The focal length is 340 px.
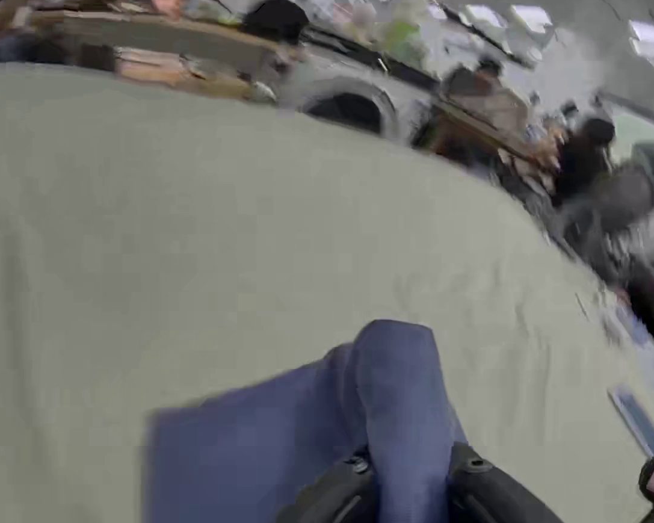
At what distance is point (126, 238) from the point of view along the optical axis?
0.315 metres

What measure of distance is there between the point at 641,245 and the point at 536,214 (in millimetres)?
855

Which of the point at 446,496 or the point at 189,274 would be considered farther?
the point at 189,274

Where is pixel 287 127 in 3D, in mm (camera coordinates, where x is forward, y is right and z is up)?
(826, -108, 331)

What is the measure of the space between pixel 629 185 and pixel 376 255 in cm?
133.8

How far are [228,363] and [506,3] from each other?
9.152 metres

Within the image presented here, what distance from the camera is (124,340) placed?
23.0 centimetres

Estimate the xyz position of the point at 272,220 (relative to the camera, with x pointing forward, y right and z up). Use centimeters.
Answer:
(43.1, -7.0, 5.1)

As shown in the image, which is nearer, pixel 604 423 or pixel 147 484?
pixel 147 484

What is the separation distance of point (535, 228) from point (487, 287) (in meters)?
0.622

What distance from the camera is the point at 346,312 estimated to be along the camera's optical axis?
0.335 m

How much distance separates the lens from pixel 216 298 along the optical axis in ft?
0.968

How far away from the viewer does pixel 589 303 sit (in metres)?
0.568

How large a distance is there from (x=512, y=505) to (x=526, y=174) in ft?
5.841

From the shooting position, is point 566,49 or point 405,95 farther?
point 566,49

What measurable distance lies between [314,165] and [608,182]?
1.276 m

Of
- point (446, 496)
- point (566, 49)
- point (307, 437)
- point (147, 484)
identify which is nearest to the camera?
point (446, 496)

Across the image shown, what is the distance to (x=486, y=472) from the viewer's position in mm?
73

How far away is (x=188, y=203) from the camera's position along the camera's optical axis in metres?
0.400

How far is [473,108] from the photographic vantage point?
4.494ft

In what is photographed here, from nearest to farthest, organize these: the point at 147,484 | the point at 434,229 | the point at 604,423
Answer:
the point at 147,484 < the point at 604,423 < the point at 434,229

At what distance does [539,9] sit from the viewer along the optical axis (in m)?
5.195

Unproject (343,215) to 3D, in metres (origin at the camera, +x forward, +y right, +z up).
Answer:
(0.508, 0.024, 0.069)
